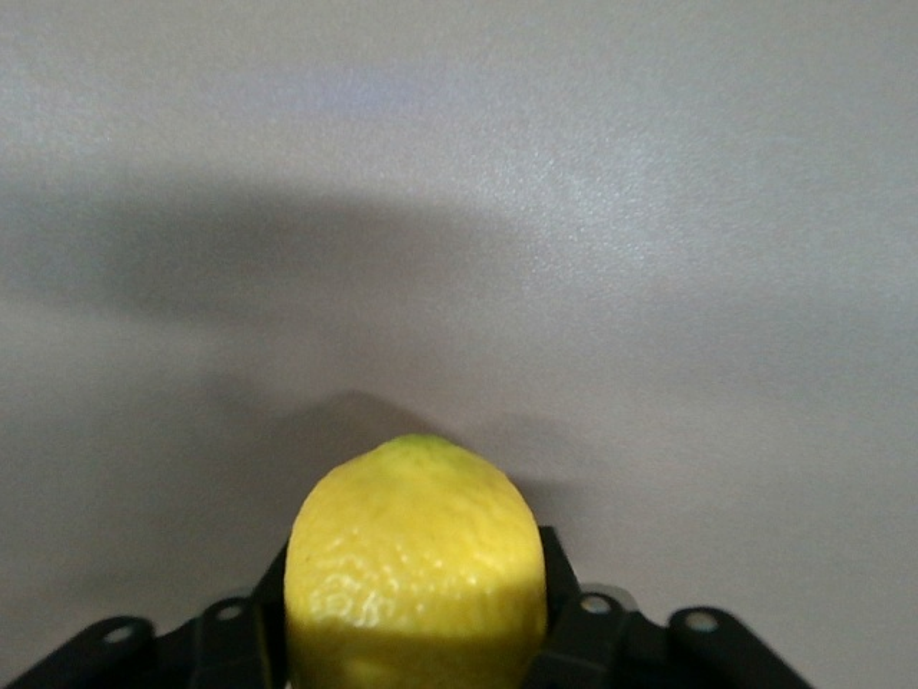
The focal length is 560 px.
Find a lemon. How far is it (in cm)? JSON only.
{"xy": [416, 573], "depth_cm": 10.8}
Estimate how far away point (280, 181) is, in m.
0.141
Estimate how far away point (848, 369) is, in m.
0.161
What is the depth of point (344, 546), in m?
0.111
